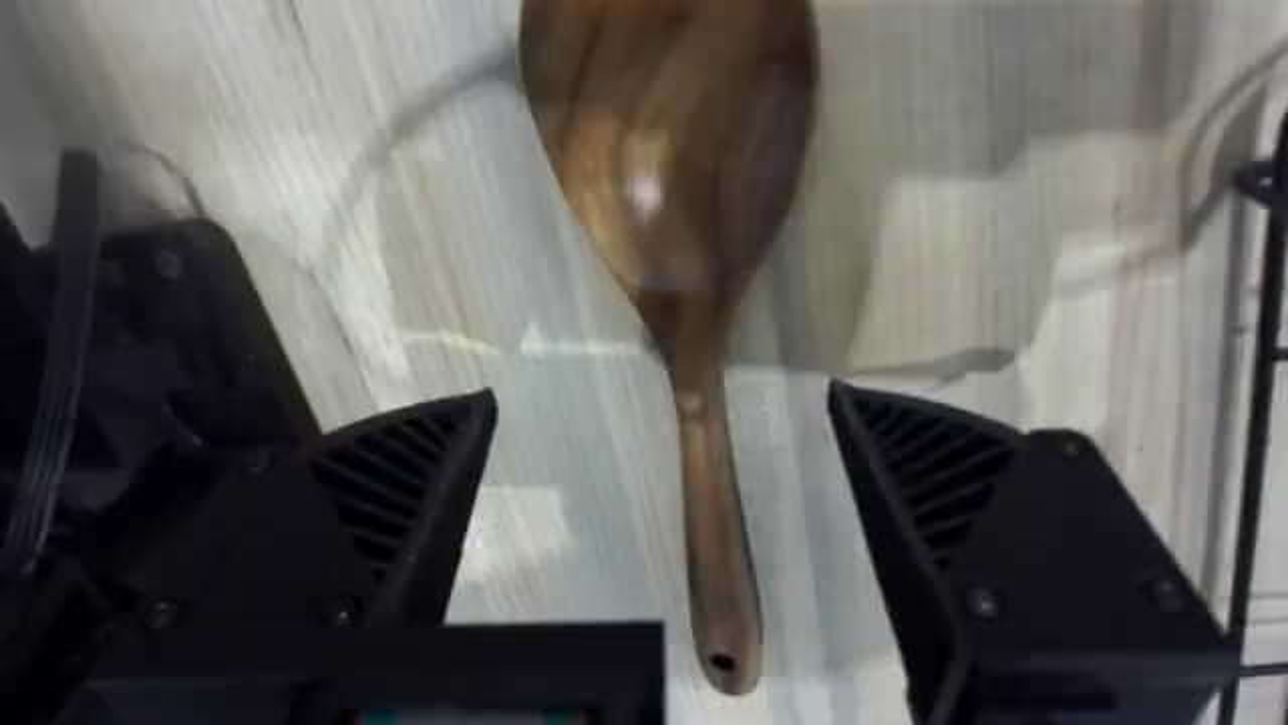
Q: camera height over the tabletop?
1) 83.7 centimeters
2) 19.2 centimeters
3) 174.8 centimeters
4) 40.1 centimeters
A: 2)
